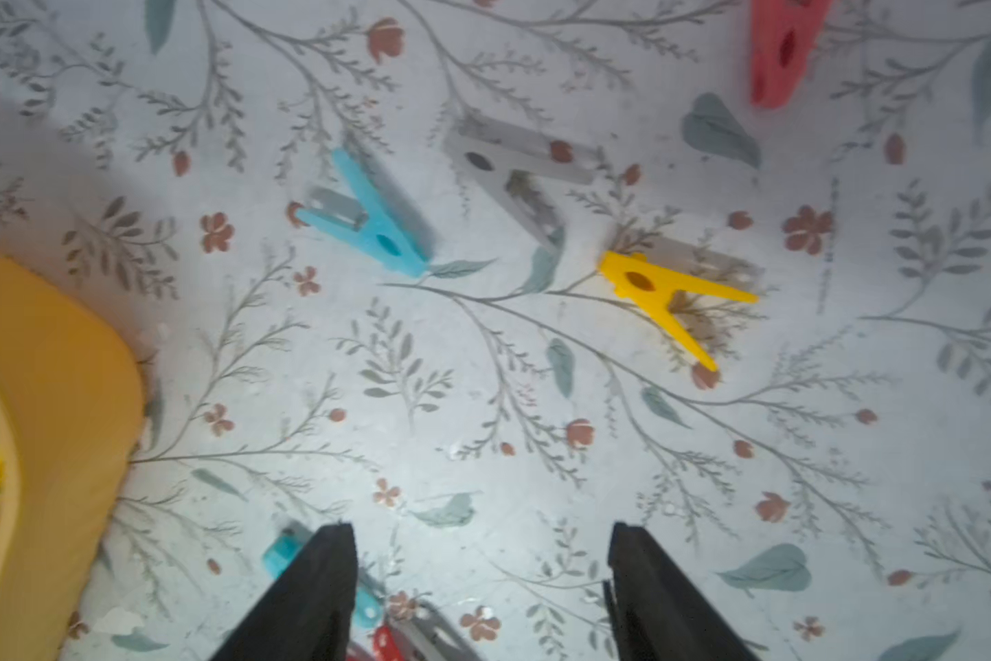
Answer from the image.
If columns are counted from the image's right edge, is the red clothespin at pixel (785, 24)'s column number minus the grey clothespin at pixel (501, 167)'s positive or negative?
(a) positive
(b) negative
b
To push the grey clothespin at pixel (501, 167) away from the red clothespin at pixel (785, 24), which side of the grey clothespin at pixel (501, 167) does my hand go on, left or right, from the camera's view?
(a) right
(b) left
a
